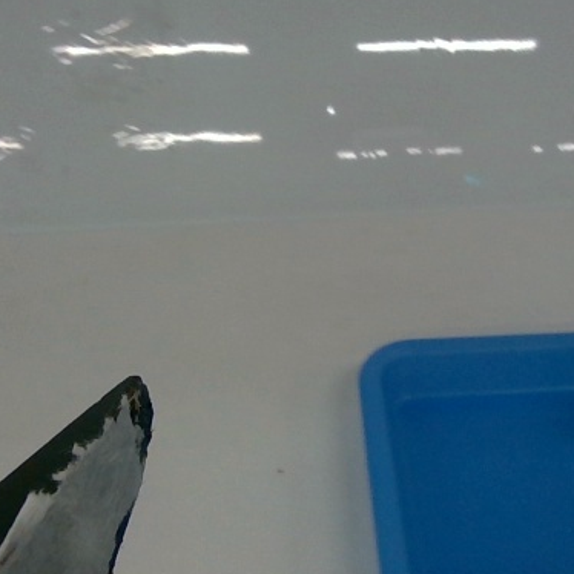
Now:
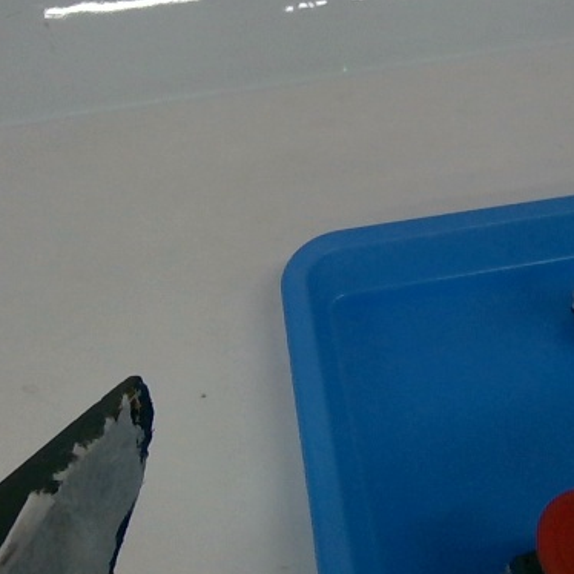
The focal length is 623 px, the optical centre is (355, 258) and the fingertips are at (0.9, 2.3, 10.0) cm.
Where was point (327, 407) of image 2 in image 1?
[399, 486]
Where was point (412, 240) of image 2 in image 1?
[474, 353]
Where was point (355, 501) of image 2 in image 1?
out of view
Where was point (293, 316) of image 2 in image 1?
[371, 406]
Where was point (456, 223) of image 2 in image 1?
[514, 343]
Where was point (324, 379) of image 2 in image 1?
[396, 462]
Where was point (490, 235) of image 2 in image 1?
[543, 357]
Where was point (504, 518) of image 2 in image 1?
out of view
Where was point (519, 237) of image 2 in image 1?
[569, 361]
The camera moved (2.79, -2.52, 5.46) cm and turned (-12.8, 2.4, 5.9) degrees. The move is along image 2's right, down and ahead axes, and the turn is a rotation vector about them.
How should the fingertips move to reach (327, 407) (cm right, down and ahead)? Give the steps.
In image 1: (399, 486)
Lens distortion: small
Corrected for the turn = (399, 486) rotated by (12.8, -2.4, -5.9) degrees = (386, 334)
Shift in y = 334 - 407 = -73 px
Pixels from centre = 334 - 258 = 76 px
Depth = (focal length · move down - pixels from centre · move ahead) / shift = (623 · (-2.52) - 76 · 5.46) / (-73) = (-1569.96 - 414.96) / (-73) = -1984.92 / (-73) = 27.2 cm
Right of the camera = (x - centre x) · depth / focal length = (327 - 355) · 27.2 / 623 = -1.2 cm
Down from the camera = (y - centre y) · depth / focal length = (407 - 258) · 27.2 / 623 = 6.5 cm
From the fingertips = (right, down, depth) - fingertips = (-1.2, 6.5, 27.2) - (0.9, 2.3, 10.0) = (-2.1, 4.2, 17.2) cm
Between the fingers? no
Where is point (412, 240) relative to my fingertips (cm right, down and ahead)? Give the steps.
In image 1: (474, 353)
Lens distortion: small
Corrected for the turn = (474, 353) rotated by (12.8, -2.4, -5.9) degrees = (448, 202)
Shift in y = 202 - 240 = -38 px
Pixels from centre = 202 - 258 = -56 px
Depth = (focal length · move down - pixels from centre · move ahead) / shift = (623 · (-2.52) - (-56) · 5.46) / (-38) = (-1569.96 - (-305.76)) / (-38) = -1264.2 / (-38) = 33.3 cm
Right of the camera = (x - centre x) · depth / focal length = (412 - 355) · 33.3 / 623 = 3.0 cm
Down from the camera = (y - centre y) · depth / focal length = (240 - 258) · 33.3 / 623 = -1.0 cm
From the fingertips = (right, down, depth) - fingertips = (3.0, -1.0, 33.3) - (0.9, 2.3, 10.0) = (2.1, -3.3, 23.3) cm
Between the fingers? no
